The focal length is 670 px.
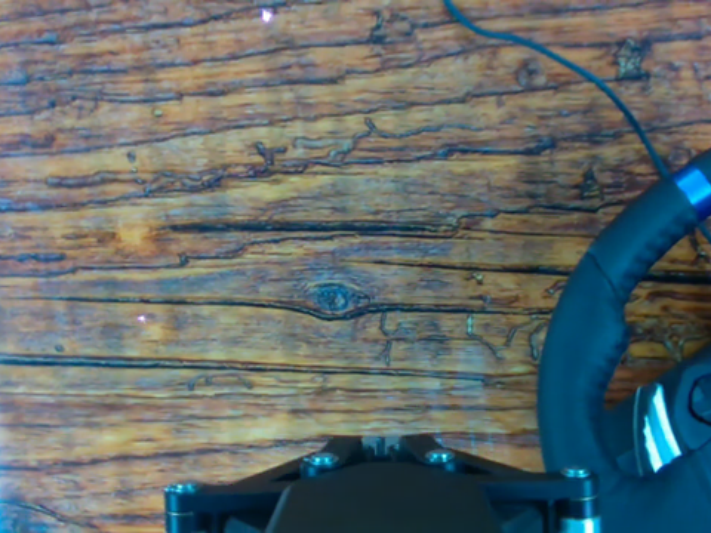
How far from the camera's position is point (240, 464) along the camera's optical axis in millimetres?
468

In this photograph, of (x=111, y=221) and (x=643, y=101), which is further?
(x=111, y=221)

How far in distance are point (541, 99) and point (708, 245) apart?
0.139 m

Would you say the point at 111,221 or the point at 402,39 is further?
the point at 111,221

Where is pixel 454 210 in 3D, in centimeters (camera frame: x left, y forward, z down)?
(-6.3, 42.9, -3.6)

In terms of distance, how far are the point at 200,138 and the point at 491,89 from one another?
0.188 metres

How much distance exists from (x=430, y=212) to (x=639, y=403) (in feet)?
0.558

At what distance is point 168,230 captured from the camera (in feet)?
1.483

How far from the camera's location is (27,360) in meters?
0.475

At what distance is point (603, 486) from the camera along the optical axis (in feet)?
0.960

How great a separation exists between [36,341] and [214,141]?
18.7 centimetres

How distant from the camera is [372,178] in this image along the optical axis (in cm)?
43.2

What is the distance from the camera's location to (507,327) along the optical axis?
0.434 m

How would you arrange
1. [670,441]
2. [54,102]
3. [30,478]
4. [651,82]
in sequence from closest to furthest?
1. [670,441]
2. [651,82]
3. [54,102]
4. [30,478]

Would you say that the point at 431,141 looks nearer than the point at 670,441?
No

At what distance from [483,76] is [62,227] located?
0.963 ft

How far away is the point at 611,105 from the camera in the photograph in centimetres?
40.9

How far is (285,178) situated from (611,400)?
0.259 metres

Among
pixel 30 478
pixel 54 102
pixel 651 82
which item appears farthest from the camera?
pixel 30 478

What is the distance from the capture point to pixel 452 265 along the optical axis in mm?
433

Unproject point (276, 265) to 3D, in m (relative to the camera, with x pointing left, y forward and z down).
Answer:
(0.053, 0.447, 0.000)

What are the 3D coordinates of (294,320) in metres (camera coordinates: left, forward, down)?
(0.041, 0.450, 0.036)

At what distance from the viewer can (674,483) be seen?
11.00 inches
